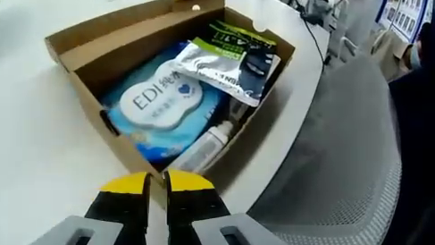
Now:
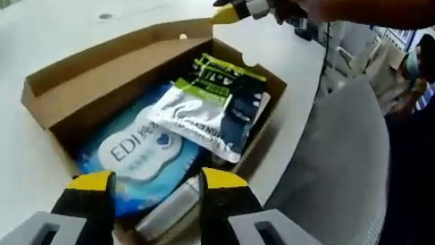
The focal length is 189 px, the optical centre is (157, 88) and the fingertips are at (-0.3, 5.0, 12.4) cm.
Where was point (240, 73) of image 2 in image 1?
[251, 37]
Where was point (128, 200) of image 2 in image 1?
[150, 148]
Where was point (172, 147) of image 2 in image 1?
[194, 96]
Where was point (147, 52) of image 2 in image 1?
[163, 19]
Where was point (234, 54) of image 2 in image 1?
[245, 21]
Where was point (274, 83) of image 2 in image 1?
[283, 47]
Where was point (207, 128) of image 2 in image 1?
[226, 77]
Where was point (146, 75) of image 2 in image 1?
[166, 31]
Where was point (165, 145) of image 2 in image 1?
[187, 94]
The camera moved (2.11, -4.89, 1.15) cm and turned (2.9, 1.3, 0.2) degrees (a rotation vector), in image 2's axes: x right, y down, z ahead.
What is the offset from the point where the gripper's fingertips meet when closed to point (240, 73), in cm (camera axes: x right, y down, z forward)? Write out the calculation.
Match in image 1: (251, 37)
Lens distortion: too large to triangulate
Depth by eye ~ 27.6 cm
Right of the camera ~ 13.0 cm
Down from the camera ~ -2.2 cm
From the fingertips = (right, down, depth) - fingertips = (13.0, -2.2, 27.6) - (-0.3, 5.0, 12.4) = (13.3, -7.2, 15.2) cm
If I closed now, would that point be between the fingertips? no
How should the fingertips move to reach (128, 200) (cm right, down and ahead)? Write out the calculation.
Match in image 1: (150, 148)
Lens distortion: too large to triangulate
Depth by eye ~ 17.7 cm
Right of the camera ~ -3.2 cm
Down from the camera ~ 12.2 cm
From the fingertips = (right, down, depth) - fingertips = (-3.2, 12.2, 17.7) - (-0.3, 5.0, 12.4) = (-2.9, 7.2, 5.3) cm
If I closed now, would that point be between the fingertips? no
